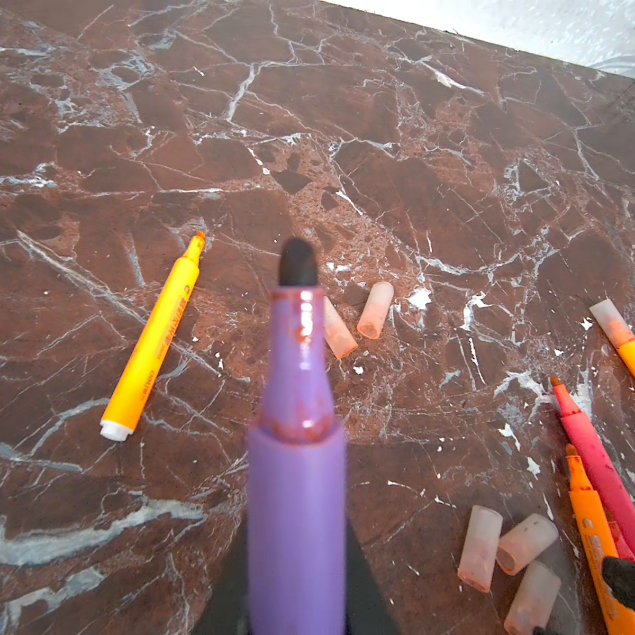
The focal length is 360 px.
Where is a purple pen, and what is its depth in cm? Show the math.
Position in the image: (298, 378)
Endpoints: (247, 436), (344, 436)
Apparent span = 344 - 247 = 97 px
Real span ≈ 1.4 cm
Distance from the camera = focal length * real span / apparent span = 360 * 1.4 / 97 = 5.2 cm
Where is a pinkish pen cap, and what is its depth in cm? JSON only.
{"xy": [485, 519], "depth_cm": 19.7}
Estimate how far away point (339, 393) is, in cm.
21.6
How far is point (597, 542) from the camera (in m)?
0.207
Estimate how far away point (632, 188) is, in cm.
42.2
